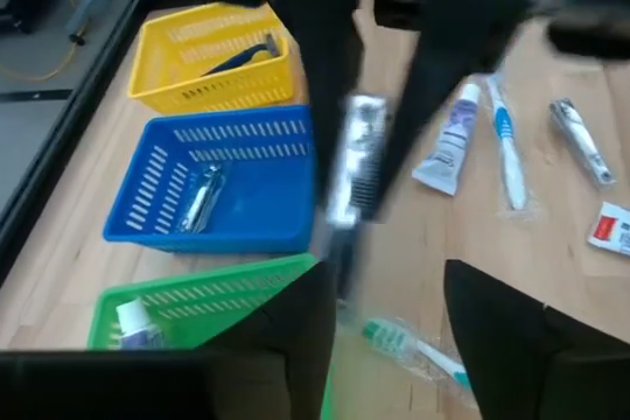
> Which side should I shove the white lid seen at x=134, y=320 from, right or left, so it slides out of the frame across the more distant side edge?
left
> If someone pokes the left side of the toothbrush seen at x=391, y=338 from the camera's perspective, does it slide closer or farther with respect to the white lid seen at x=134, y=320?
farther
